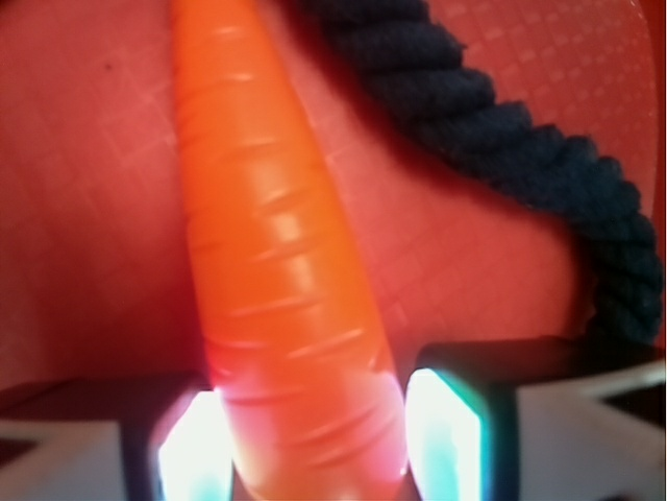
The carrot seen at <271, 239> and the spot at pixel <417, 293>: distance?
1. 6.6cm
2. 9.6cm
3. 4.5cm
3
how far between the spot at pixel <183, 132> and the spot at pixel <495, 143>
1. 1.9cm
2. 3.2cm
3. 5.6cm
3
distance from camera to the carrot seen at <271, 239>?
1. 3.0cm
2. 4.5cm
2
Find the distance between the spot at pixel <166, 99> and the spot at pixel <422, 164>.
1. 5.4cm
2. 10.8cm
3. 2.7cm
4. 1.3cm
1
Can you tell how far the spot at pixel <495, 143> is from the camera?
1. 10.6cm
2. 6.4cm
2
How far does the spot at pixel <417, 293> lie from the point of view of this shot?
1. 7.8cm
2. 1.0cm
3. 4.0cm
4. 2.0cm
1
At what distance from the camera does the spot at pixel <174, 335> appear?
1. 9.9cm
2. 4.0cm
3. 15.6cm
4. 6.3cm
4
